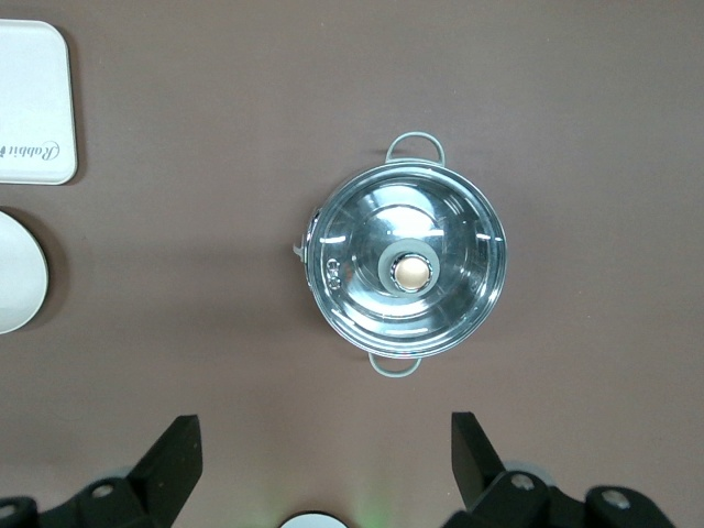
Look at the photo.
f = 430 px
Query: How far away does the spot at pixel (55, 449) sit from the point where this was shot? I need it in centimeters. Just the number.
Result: 71.5
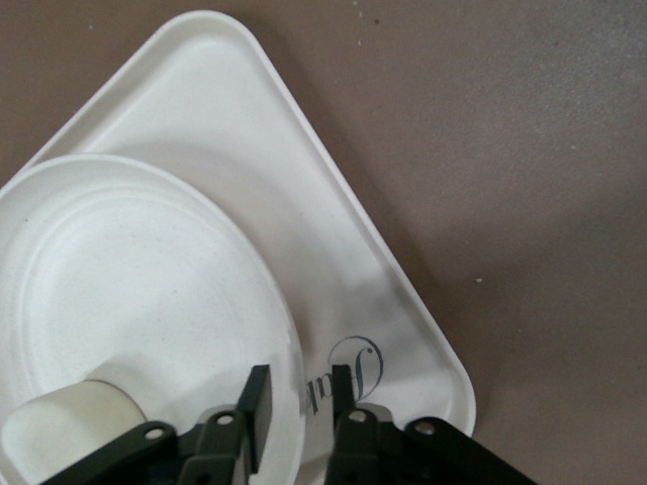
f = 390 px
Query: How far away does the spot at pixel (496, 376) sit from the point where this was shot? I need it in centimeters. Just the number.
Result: 15.3
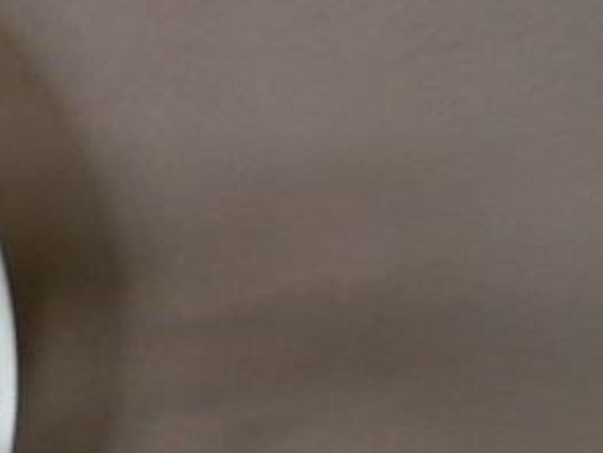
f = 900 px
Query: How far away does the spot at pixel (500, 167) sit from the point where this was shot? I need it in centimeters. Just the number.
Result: 18.8
